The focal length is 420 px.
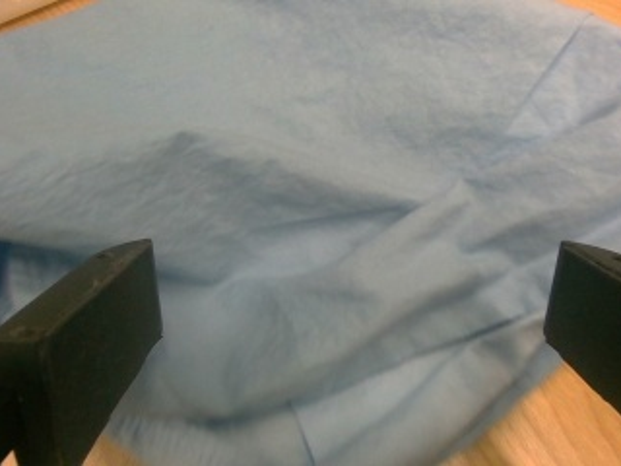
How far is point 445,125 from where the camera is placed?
0.434 ft

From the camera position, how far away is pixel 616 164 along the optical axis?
10.9 cm

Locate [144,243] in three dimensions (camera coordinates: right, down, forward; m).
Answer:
(-0.032, 0.002, 0.083)

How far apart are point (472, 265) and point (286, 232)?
53 mm

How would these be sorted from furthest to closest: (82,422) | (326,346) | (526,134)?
(526,134) → (326,346) → (82,422)

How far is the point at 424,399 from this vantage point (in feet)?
0.355

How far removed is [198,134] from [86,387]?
7.1cm

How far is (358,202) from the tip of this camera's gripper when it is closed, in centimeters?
1.8

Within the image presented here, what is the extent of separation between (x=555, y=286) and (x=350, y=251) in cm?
5.1

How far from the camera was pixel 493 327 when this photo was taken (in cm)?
11.2

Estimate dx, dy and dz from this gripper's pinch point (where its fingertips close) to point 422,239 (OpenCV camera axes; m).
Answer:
(0.020, -0.005, 0.001)

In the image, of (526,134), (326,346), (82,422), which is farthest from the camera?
(526,134)

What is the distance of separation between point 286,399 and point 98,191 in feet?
0.229

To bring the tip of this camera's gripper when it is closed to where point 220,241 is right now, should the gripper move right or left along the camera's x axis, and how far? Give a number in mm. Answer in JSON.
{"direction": "left", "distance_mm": 36}

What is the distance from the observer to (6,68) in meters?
0.136

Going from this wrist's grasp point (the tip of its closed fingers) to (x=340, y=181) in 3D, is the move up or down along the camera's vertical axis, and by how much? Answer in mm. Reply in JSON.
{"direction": "up", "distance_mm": 21}

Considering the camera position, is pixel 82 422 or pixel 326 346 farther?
pixel 326 346

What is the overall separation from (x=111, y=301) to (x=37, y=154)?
0.054 meters

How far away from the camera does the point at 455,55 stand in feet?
0.444

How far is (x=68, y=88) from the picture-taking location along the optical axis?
0.136 meters

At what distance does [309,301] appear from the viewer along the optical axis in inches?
4.26

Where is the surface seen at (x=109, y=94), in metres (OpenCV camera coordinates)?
(-0.065, -0.045, 0.137)

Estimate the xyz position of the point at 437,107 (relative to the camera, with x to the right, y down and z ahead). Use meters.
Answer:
(0.041, -0.040, 0.134)

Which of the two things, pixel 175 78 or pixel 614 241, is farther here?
pixel 175 78

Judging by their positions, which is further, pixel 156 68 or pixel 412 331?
pixel 156 68

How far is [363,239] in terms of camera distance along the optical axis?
0.391ft
